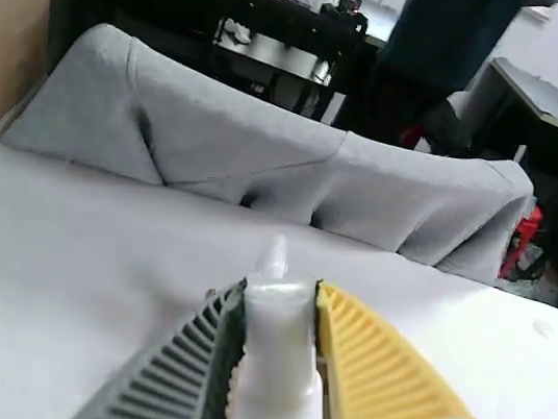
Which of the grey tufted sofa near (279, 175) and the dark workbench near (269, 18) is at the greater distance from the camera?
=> the dark workbench
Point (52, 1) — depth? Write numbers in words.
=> one hundred forty-six centimetres
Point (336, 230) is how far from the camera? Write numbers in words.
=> fifty-five centimetres
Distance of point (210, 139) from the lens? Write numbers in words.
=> forty-four centimetres
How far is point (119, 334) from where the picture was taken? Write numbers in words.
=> forty centimetres
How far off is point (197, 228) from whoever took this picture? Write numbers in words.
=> fifty-one centimetres
